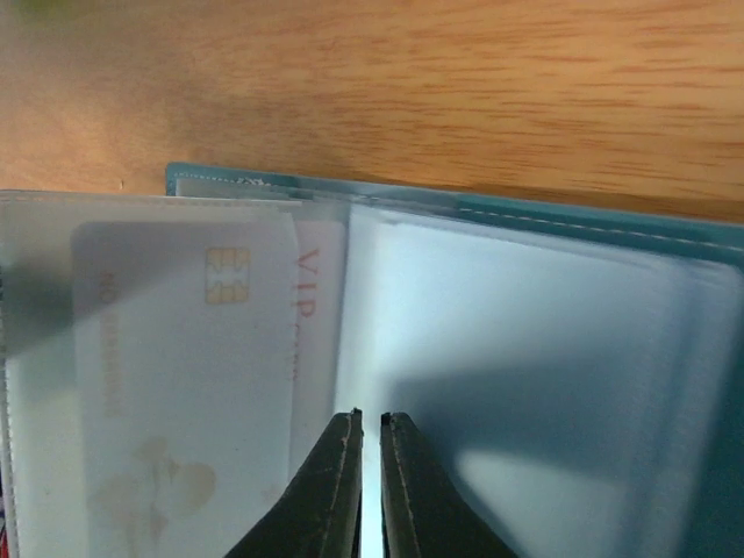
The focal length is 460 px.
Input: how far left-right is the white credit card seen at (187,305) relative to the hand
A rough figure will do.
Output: 3 cm left
